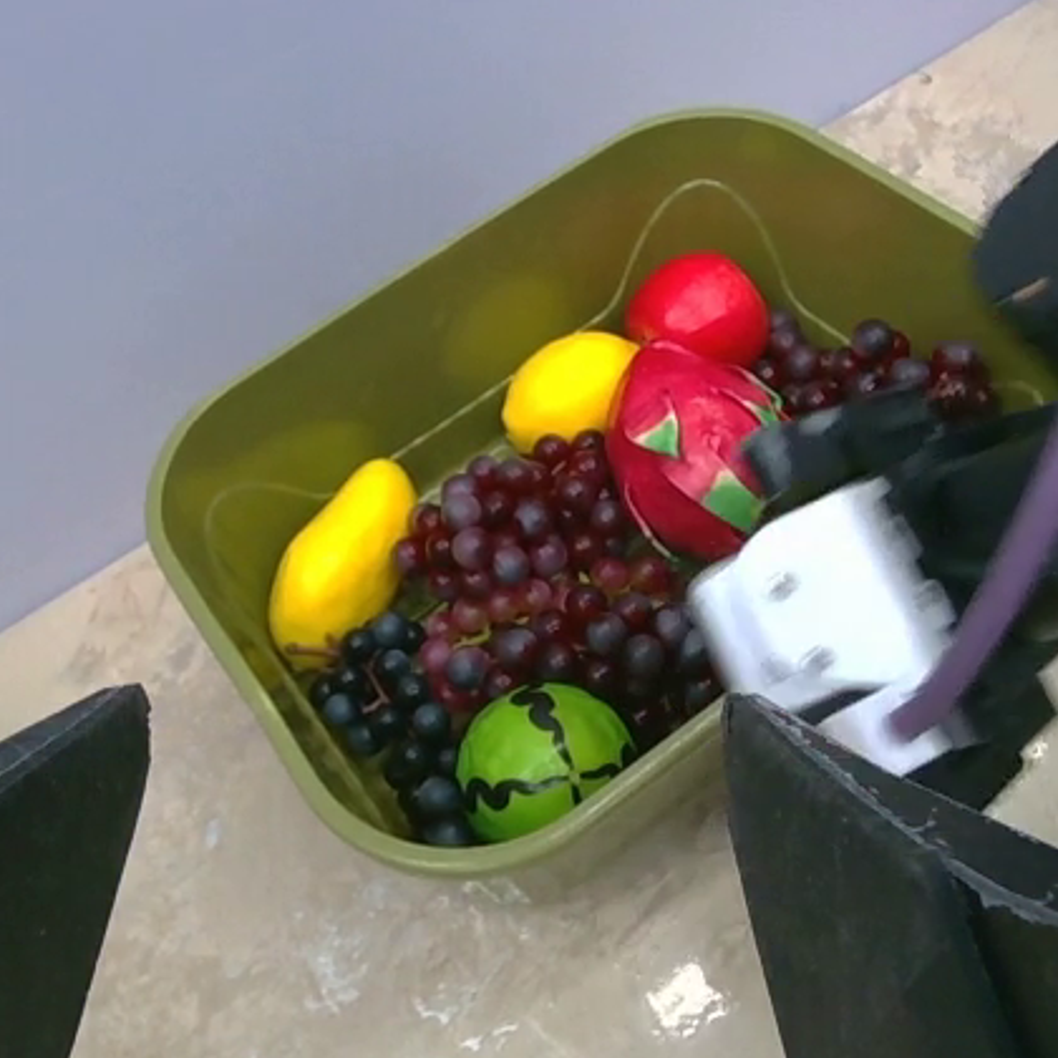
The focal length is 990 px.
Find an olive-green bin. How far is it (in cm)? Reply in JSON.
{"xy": [404, 376], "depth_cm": 53.3}
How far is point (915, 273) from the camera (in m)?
0.478
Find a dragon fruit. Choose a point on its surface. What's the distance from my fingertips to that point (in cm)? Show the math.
Where the fingertips would meet: pixel (430, 712), depth ≈ 14.8 cm
Dragon fruit: pixel (683, 409), depth ≈ 48.2 cm
Forward = object depth - fingertip depth = 48.2 - 14.8 = 33.4 cm
Right of the fingertips ≈ 10.6 cm
Down from the fingertips ≈ -9.3 cm
Straight-line distance = sqrt(forward^2 + right^2 + down^2) = sqrt(33.4^2 + 10.6^2 + (-9.3)^2) = 36.3 cm
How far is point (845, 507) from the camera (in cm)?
25.0
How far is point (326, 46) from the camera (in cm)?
49.0
